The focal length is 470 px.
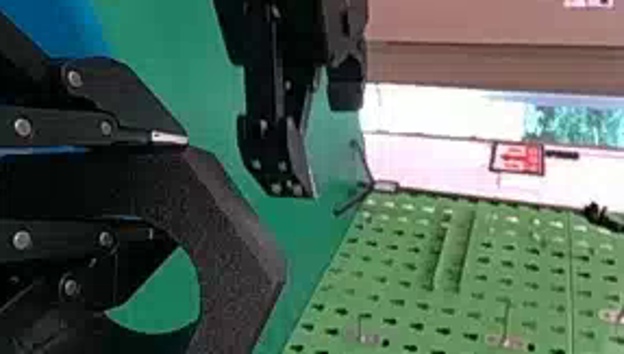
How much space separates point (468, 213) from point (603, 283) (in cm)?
33.0

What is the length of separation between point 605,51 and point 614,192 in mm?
1242

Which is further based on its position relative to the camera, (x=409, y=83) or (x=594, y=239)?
(x=409, y=83)

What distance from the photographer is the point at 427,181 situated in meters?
1.479

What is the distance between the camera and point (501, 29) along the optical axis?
232.3 centimetres

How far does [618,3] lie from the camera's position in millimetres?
2030

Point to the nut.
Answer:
[242,272]

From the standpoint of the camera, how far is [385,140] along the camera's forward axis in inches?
69.12

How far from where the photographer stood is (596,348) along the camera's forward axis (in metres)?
0.735

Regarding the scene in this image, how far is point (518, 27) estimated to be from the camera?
2.282m

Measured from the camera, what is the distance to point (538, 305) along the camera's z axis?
831 millimetres

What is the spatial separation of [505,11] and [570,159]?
1154mm

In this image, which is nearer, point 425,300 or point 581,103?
point 425,300

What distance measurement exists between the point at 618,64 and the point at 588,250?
1.699m

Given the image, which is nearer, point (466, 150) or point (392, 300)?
point (392, 300)

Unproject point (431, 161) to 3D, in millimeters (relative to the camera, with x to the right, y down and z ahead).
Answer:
(410, -52, 1568)

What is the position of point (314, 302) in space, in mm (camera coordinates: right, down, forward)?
(7, 251, 937)

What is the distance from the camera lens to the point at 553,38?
2.230m
